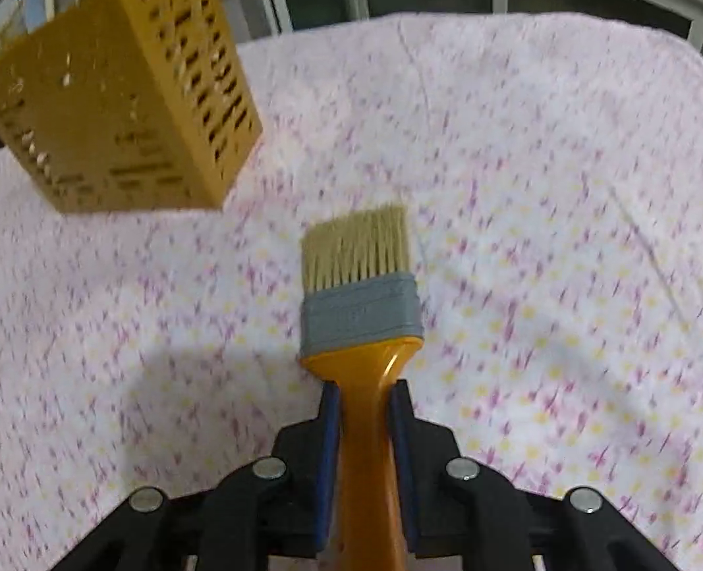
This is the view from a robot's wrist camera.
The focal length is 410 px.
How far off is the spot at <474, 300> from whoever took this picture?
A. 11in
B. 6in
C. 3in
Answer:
B
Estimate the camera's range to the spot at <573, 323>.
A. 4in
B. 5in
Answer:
B
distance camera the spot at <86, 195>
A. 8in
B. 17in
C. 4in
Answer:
A
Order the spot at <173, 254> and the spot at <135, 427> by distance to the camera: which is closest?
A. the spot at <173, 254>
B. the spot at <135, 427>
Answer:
B
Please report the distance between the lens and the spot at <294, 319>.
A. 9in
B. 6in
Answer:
B
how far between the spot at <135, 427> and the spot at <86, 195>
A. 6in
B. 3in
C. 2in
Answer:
A
